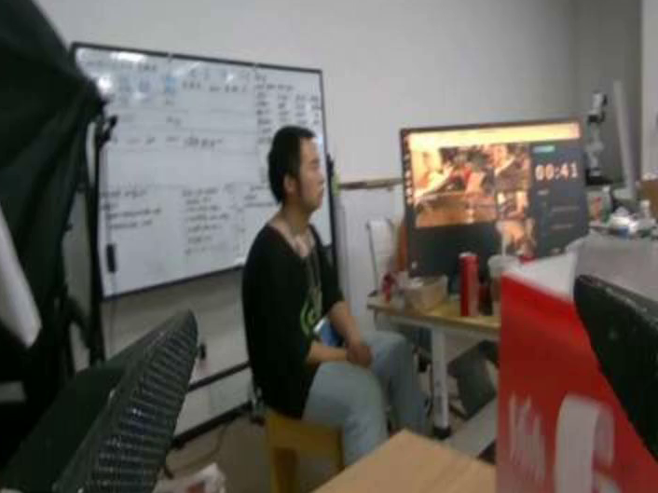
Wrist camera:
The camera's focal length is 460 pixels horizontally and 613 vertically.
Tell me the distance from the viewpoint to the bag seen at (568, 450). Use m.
0.285 meters

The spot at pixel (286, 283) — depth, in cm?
176.8 centimeters

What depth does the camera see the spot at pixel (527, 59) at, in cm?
503.1 centimeters

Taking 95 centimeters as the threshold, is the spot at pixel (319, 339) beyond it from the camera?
yep

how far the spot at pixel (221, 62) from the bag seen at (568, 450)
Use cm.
250.1 centimeters

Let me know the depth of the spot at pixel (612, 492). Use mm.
258 millimeters

